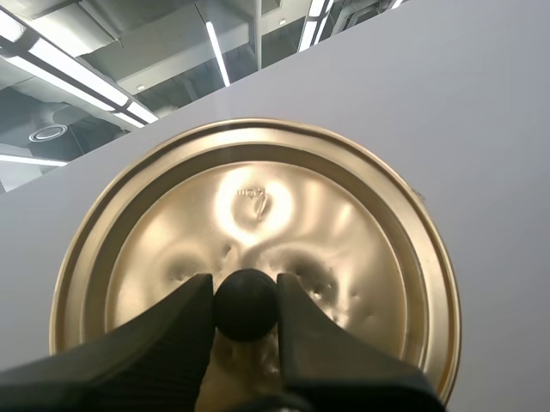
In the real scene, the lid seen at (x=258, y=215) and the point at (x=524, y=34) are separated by 193 mm, point to point.
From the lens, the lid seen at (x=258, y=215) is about 145 mm away.
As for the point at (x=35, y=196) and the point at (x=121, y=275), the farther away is the point at (x=35, y=196).
